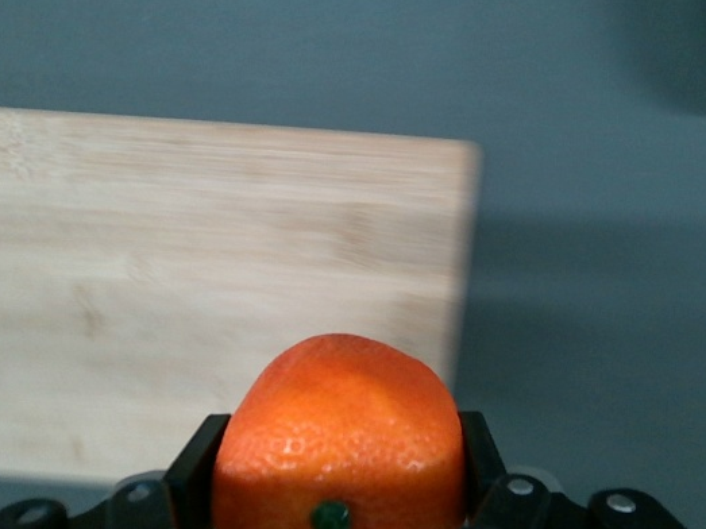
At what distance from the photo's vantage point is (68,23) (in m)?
0.270

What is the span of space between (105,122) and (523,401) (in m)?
0.290

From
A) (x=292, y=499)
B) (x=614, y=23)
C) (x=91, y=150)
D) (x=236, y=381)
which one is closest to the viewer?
(x=292, y=499)

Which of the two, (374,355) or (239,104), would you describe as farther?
(239,104)

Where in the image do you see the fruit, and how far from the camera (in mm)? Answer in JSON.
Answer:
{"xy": [339, 464], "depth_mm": 120}

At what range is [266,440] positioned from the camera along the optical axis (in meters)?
0.124

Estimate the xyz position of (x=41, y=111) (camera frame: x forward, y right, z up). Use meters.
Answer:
(0.281, -0.164, 0.081)

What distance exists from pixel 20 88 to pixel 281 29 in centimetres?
14.3

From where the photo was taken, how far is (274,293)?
0.300 metres

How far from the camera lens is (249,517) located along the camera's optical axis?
0.403ft

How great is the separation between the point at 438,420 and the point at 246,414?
4.8 centimetres

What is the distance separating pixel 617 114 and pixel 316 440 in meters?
0.239

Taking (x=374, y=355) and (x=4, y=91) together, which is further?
(x=4, y=91)

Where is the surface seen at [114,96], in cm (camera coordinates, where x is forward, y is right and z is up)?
(28.1, -12.6, 8.9)

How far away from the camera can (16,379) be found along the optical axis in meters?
0.335

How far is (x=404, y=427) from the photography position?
0.126 meters

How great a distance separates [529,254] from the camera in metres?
0.295

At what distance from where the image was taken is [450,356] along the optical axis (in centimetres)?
32.0
